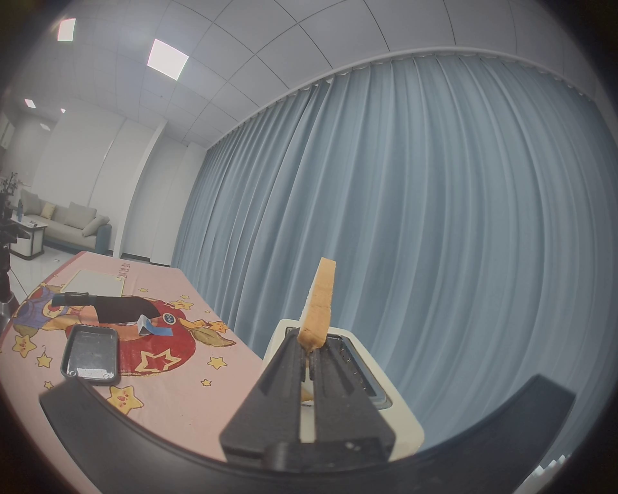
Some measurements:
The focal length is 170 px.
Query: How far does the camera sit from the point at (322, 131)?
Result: roughly 111 centimeters
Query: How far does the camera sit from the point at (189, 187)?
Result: roughly 305 centimeters
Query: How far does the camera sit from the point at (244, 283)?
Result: roughly 115 centimeters
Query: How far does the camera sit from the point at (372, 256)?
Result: roughly 72 centimeters
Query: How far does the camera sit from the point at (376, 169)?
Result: roughly 80 centimeters
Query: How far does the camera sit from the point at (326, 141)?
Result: roughly 105 centimeters
